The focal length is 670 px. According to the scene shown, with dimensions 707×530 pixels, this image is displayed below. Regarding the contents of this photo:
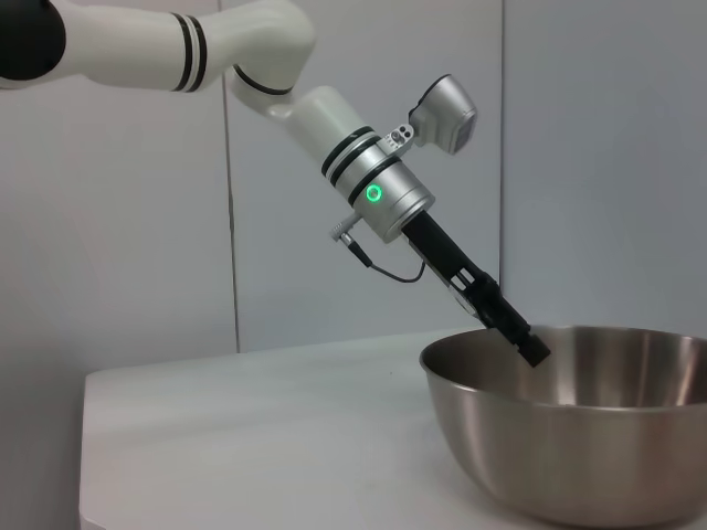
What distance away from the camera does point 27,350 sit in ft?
2.613

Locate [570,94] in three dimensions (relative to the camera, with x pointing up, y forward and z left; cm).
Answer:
(22.0, 86.2, -26.8)

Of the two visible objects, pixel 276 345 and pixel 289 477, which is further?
pixel 276 345

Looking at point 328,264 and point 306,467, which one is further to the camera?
point 328,264

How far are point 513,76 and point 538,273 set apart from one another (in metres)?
0.285

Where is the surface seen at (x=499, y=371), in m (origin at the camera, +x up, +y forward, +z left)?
(-0.086, 0.548, -0.114)

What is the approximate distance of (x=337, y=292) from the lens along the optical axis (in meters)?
0.939

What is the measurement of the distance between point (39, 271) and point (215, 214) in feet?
0.707

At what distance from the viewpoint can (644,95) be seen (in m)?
0.752

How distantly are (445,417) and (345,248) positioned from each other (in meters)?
0.512

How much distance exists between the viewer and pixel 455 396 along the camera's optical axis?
1.392 feet

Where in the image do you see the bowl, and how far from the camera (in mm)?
[574, 443], 383 mm

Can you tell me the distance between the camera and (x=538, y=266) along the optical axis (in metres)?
0.963

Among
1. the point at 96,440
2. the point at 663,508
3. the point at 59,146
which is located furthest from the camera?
the point at 59,146

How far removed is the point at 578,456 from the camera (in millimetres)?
384

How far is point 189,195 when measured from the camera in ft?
2.780

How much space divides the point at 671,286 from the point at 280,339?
19.29 inches

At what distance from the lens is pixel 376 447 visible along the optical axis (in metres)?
0.551
